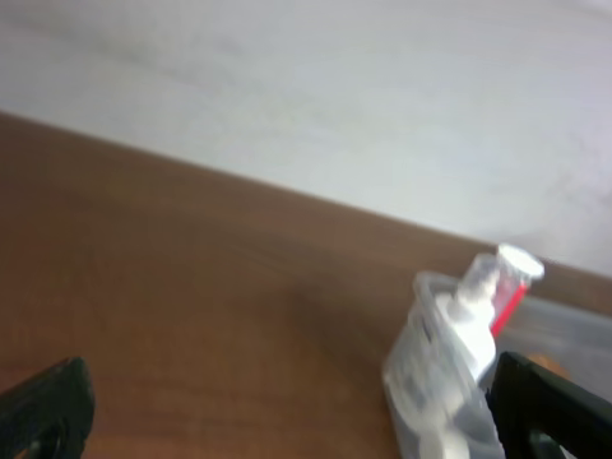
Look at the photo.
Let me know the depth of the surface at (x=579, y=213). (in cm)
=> 70.7 centimetres.
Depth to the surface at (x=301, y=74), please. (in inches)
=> 21.8 inches.
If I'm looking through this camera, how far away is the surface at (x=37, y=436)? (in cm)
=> 7.5 centimetres.
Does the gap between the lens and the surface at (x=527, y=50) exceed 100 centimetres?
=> No.
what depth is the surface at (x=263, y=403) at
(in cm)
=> 29.7 centimetres.
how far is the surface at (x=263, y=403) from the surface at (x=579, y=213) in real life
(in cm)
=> 66.0 centimetres.
